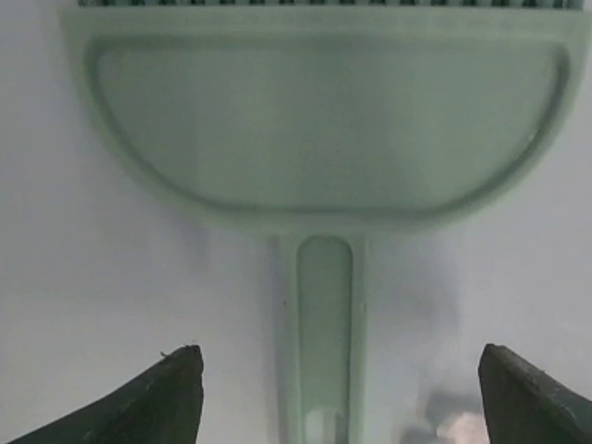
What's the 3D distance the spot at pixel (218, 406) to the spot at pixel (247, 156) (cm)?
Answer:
Roughly 7.2 centimetres in a straight line.
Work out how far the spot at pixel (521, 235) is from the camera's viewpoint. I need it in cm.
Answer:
Maybe 15.0 centimetres.
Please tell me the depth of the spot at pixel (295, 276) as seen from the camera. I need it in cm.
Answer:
I'd say 16.0 centimetres.
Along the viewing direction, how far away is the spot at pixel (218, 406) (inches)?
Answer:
It's 6.8 inches away.
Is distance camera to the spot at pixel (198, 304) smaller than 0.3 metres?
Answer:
Yes.
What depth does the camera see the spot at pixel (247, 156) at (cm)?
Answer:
Approximately 15.4 centimetres.
